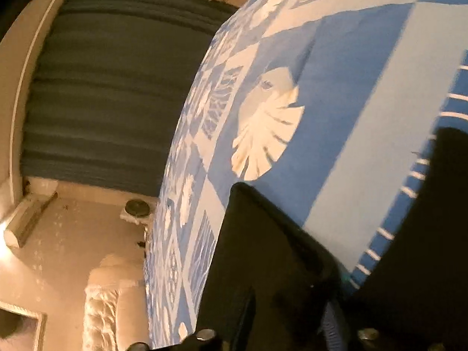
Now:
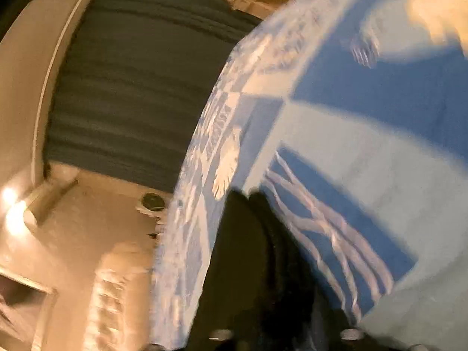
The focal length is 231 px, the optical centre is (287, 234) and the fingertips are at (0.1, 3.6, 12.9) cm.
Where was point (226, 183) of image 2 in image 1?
[274, 145]
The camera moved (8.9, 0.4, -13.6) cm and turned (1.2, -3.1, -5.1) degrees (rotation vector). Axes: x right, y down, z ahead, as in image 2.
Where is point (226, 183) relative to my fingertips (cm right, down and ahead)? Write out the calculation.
Match in image 1: (274, 145)
Lens distortion: small
Without the rotation = (274, 145) rotated by (-1.2, 3.1, 5.1) degrees = (294, 150)
Parallax in x = 294 − 226 = 68 px
Pixels from centre = 294 − 287 = 7 px
Depth = (focal length × move right − pixels from centre × move ahead) ÷ parallax = (231 × 8.9 − 7 × (-13.6)) ÷ 68 = (2055.9 − (-95.2)) ÷ 68 = 2151.1 ÷ 68 = 31.6 cm
Right of the camera ≈ -8.7 cm
Down from the camera ≈ -7.3 cm
From the fingertips = (right, down, depth) − fingertips = (-8.7, -7.3, 31.6) − (0.1, 3.6, 12.9) = (-8.8, -10.9, 18.7) cm
Between the fingers? no
